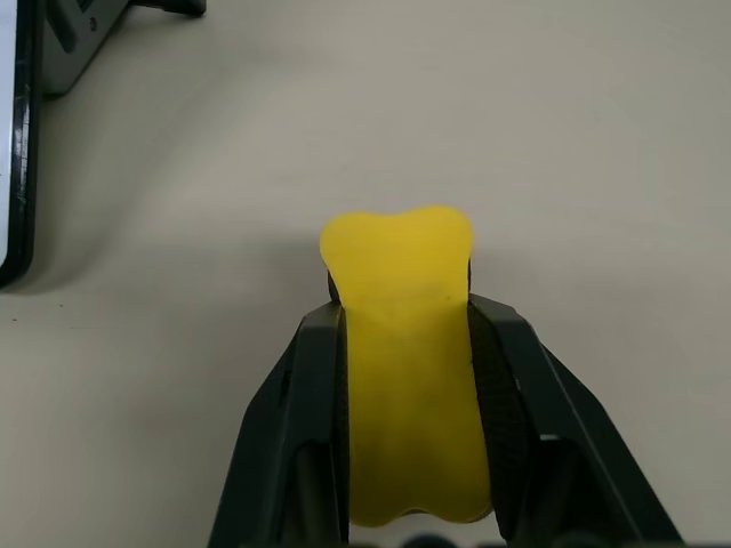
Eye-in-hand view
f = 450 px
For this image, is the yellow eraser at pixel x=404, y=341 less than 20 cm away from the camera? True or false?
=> true
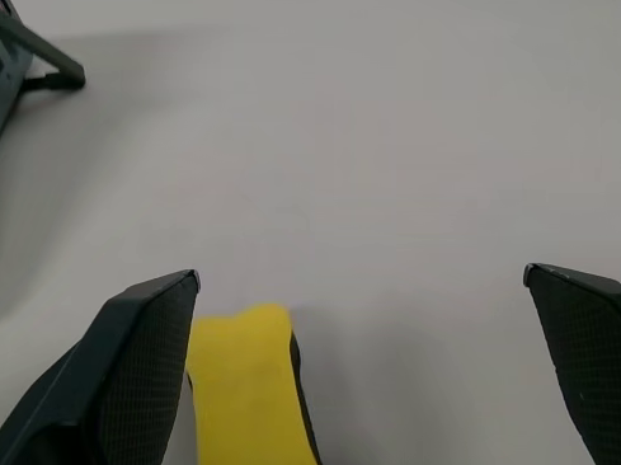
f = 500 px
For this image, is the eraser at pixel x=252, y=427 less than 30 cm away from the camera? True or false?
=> true
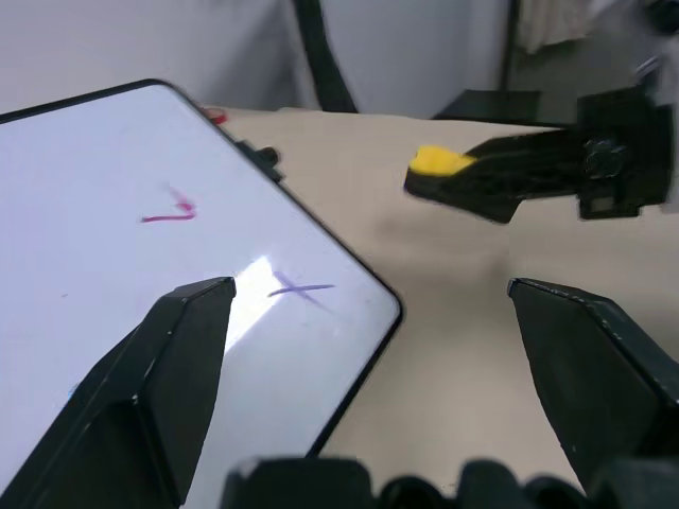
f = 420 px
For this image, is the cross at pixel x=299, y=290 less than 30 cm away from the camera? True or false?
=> true
